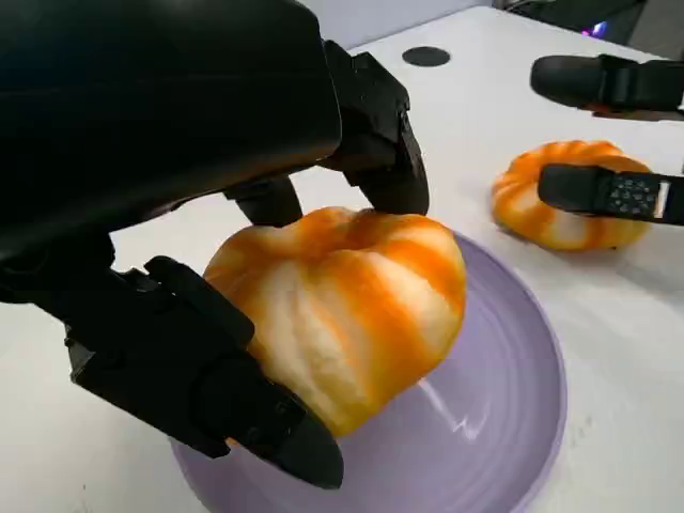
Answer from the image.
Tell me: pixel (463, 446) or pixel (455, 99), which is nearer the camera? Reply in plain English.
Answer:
Pixel (463, 446).
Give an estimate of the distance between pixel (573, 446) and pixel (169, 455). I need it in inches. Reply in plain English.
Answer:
I get 7.8 in.
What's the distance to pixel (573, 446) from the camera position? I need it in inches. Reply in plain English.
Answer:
Pixel (573, 446) sits about 7.9 in away.
